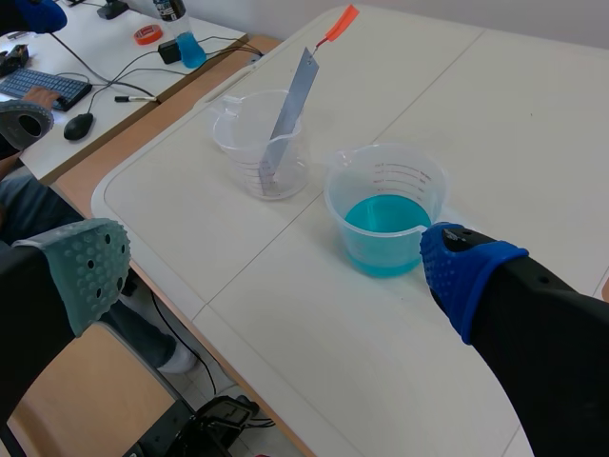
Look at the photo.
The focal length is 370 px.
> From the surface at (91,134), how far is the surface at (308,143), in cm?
The vector from the surface at (91,134) to the surface at (308,143) has a length of 75.4 cm.
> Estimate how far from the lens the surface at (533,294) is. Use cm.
Looking through the camera, the surface at (533,294) is about 7.3 cm away.
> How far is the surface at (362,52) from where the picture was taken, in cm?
From the viewpoint of this photo, the surface at (362,52) is 56.9 cm away.
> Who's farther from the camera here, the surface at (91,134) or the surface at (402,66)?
Comparing the surface at (402,66) and the surface at (91,134), the more distant object is the surface at (91,134).
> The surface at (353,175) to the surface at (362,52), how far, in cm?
Straight-line distance, the surface at (353,175) to the surface at (362,52): 33.4 cm.
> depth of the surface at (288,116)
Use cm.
The z-distance from the camera to the surface at (288,116) is 37.8 cm.
